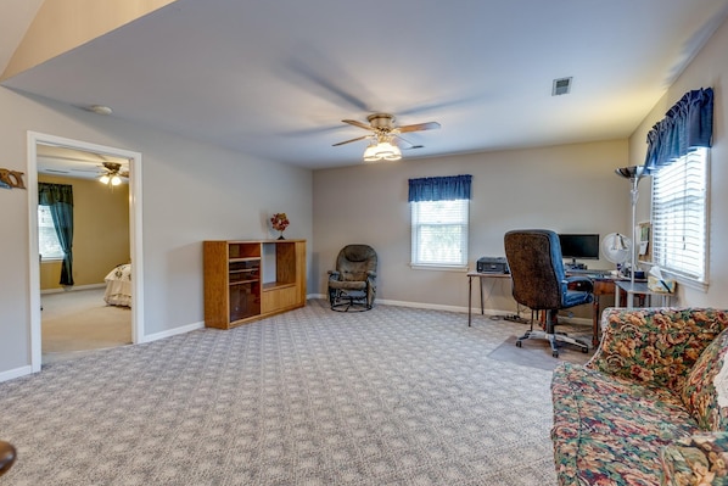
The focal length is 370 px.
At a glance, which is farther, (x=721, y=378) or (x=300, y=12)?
(x=300, y=12)

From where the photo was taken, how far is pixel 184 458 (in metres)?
1.93

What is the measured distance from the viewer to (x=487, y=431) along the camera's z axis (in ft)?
7.15

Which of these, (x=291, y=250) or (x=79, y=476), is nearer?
(x=79, y=476)

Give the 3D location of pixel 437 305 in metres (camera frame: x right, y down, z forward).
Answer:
(1.15, 0.96, 5.66)

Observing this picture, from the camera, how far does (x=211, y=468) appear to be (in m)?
1.85

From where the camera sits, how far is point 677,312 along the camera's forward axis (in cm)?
183

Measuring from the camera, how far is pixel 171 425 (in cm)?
225

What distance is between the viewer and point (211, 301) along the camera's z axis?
15.1 feet

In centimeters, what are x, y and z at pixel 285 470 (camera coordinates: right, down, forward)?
(-39, 113, 183)

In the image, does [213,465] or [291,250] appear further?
[291,250]

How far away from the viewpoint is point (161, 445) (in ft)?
6.72

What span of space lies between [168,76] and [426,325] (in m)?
3.74

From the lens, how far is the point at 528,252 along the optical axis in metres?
3.51

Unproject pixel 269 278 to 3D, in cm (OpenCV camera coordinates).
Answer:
(-150, 56, 585)

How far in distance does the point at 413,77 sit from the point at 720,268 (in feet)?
7.50

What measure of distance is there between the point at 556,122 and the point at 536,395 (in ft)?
9.04

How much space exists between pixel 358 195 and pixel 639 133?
12.7ft

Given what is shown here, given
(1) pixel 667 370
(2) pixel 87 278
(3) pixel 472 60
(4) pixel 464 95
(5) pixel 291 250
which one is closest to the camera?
(1) pixel 667 370

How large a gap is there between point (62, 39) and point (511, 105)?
3.44m

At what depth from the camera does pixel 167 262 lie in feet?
13.9

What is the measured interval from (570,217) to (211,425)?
4.67 meters

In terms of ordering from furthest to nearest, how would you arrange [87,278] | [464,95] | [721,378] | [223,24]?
[87,278]
[464,95]
[223,24]
[721,378]
